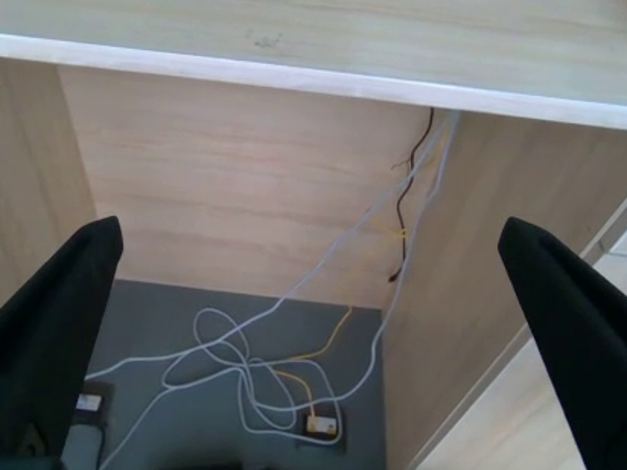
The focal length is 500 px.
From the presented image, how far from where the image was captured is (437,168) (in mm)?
1001

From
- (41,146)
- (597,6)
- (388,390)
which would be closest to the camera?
(597,6)

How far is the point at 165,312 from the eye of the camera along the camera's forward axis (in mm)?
1302

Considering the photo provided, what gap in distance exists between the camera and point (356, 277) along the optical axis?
4.202 ft

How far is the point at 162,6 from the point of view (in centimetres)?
41.1

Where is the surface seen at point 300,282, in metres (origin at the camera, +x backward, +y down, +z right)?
(-1.322, 0.124, -0.033)

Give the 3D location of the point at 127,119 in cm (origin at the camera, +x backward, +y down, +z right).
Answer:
(-97.4, -22.1, -35.8)

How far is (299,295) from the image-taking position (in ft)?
4.466

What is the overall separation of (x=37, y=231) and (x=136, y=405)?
48.1cm

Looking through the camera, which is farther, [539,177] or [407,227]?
[407,227]

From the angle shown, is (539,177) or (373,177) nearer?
(539,177)

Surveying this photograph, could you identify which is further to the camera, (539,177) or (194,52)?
(539,177)

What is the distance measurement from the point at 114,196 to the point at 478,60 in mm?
915

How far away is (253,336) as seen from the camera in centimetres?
128.5

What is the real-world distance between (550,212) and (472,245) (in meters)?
0.214

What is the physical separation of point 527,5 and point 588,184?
0.615 feet

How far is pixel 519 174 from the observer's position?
69.1 cm

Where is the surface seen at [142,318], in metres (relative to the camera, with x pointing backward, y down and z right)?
(-1.280, 0.216, -0.436)

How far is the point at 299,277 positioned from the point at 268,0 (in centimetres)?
92.2

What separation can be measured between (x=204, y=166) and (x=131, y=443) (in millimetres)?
630

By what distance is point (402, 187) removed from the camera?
1055mm

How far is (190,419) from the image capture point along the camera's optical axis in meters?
1.146

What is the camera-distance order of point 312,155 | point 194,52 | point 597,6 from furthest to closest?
point 312,155 > point 597,6 > point 194,52
